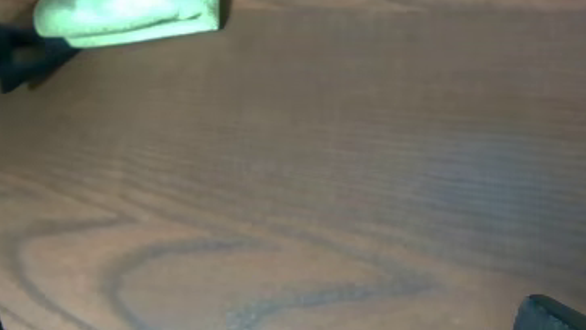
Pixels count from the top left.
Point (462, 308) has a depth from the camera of 27.6 centimetres.
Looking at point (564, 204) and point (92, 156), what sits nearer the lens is point (564, 204).
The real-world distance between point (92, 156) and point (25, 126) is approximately 8.3 centimetres.
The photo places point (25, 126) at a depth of 41.6 centimetres.
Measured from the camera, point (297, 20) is 38.4 centimetres away.
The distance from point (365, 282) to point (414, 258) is 2.9 centimetres.
